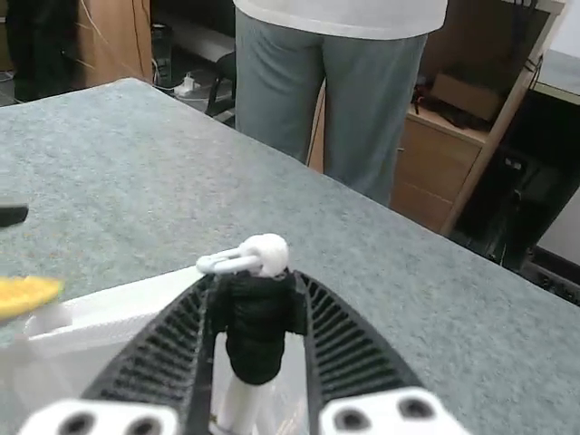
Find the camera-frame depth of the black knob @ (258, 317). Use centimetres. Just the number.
12.1
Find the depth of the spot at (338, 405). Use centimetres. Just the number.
7.6
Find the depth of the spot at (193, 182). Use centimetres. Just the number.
49.8
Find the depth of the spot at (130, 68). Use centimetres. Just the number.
188.3
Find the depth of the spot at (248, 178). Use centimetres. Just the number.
52.0
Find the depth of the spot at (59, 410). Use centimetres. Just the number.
7.2
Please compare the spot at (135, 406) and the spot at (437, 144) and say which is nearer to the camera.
spot at (135, 406)
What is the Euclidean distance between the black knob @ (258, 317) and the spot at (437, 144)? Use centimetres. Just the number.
125.2
